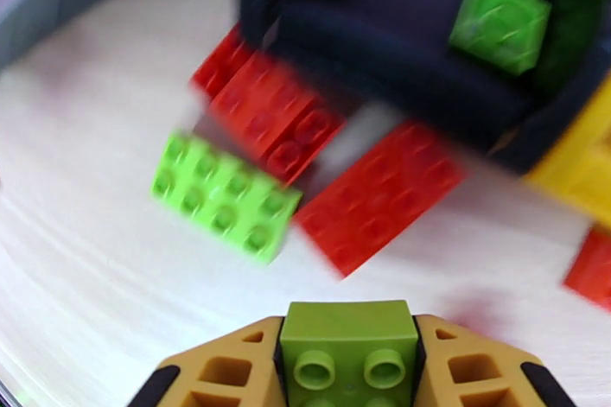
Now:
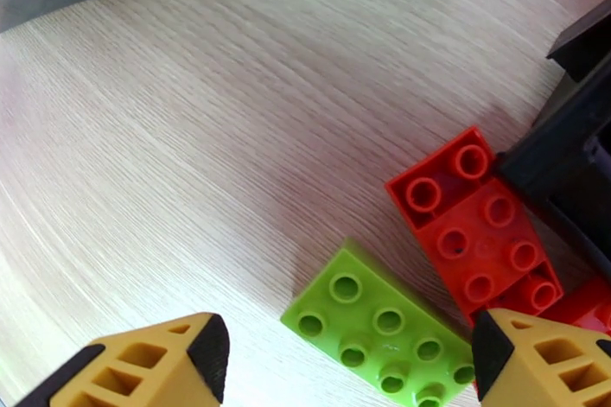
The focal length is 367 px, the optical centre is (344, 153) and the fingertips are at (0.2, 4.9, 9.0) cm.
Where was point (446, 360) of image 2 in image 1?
[256, 197]
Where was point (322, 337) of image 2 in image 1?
[168, 195]
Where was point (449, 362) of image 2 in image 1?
[259, 198]
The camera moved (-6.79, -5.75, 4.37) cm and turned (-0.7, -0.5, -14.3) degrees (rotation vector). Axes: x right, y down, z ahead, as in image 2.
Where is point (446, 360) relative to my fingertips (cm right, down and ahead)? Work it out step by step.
Same point in image 1: (256, 197)
Lens distortion: too large to triangulate
Depth ≈ 9.6 cm
Right of the camera ≈ 3.2 cm
Down from the camera ≈ 6.4 cm
Offset = (right, down, depth) − fingertips = (3.2, 6.4, 9.6) − (0.2, 4.9, 9.0) = (3.0, 1.5, 0.6) cm
Between the fingers? maybe
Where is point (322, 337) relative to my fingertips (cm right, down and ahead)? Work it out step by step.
Same point in image 1: (168, 195)
Lens distortion: too large to triangulate
Depth ≈ 9.9 cm
Right of the camera ≈ -0.6 cm
Down from the camera ≈ 5.5 cm
Offset = (right, down, depth) − fingertips = (-0.6, 5.5, 9.9) − (0.2, 4.9, 9.0) = (-0.8, 0.6, 0.9) cm
Between the fingers? maybe
